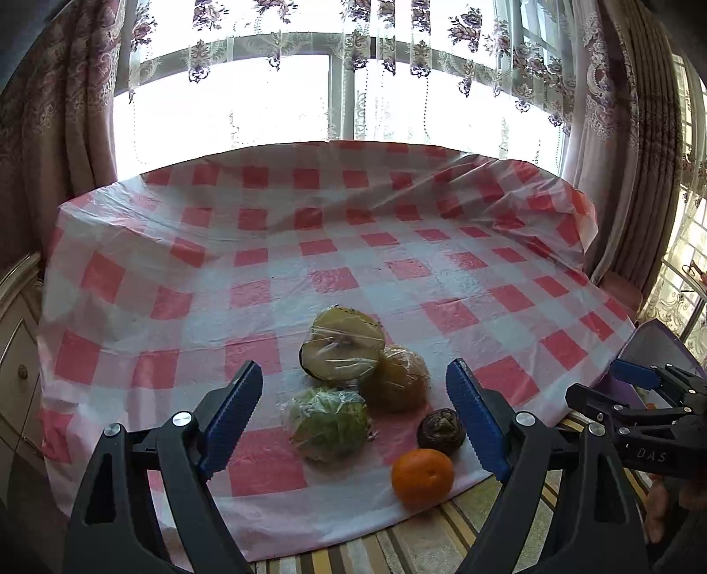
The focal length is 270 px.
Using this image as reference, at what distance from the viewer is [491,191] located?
55.0 cm

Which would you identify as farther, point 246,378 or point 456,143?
point 456,143

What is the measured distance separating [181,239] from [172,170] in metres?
0.213

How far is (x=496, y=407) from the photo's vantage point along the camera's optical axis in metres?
0.078

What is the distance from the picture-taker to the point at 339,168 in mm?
576

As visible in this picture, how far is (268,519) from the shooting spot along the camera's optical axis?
127 millimetres

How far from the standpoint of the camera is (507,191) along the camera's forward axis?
51.8 cm

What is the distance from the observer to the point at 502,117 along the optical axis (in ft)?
2.276

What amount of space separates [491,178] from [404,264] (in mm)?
365

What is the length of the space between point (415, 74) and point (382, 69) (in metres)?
0.099

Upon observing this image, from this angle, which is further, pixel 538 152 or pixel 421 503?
pixel 538 152

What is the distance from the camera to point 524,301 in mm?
330

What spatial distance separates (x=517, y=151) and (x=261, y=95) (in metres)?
0.865

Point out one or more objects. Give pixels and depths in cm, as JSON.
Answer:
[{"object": "wrapped cut half fruit", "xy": [342, 350], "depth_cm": 20.3}, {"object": "red-checked tablecloth", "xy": [335, 247], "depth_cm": 45.0}, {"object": "orange", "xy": [421, 476], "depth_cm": 13.3}, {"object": "dark wrinkled fruit", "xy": [442, 431], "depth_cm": 17.0}, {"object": "wrapped brownish fruit", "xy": [397, 379], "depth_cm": 20.1}]

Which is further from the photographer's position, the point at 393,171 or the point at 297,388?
the point at 393,171

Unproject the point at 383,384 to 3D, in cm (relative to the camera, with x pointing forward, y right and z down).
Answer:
(20.1, 2.2, 7.0)

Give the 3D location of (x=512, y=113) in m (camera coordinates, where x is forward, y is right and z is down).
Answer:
(0.696, 0.567, -0.648)

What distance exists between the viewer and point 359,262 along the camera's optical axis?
408 mm
